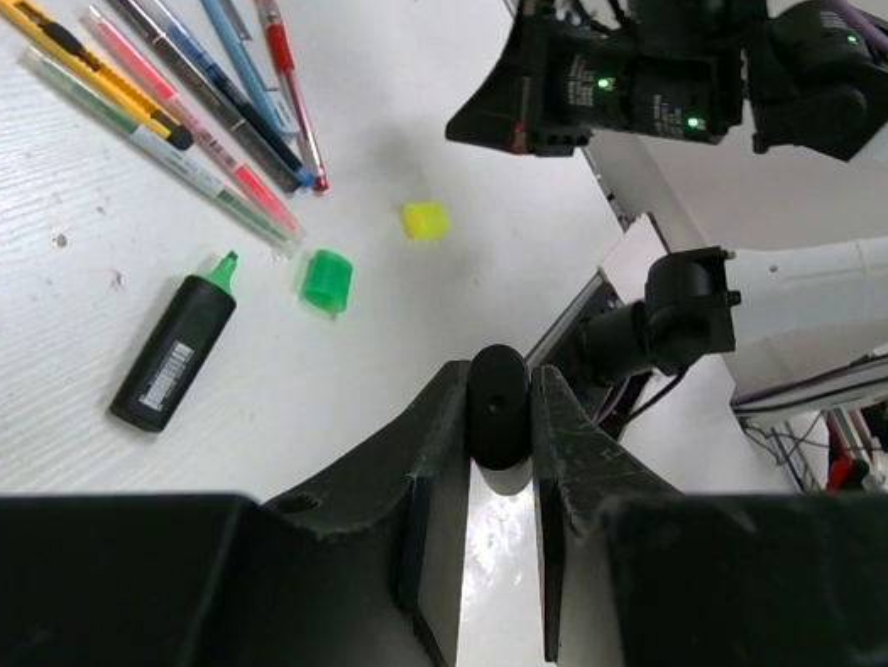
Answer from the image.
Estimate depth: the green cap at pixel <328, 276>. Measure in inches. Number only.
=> 15.3
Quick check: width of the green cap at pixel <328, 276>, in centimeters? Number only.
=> 2.5
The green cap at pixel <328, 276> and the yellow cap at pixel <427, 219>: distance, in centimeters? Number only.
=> 12.3
